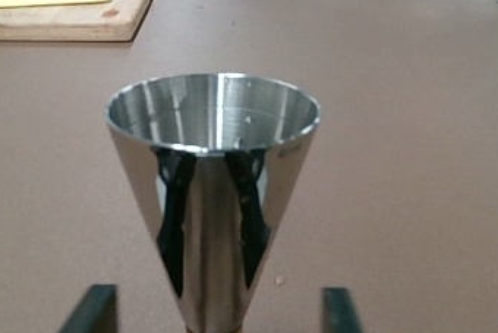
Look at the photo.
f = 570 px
Input: Estimate the distance between the fingertips and the jigger at (214, 239). Reply in plain English.
Output: The separation between the fingertips and the jigger at (214, 239) measures 5.7 cm.
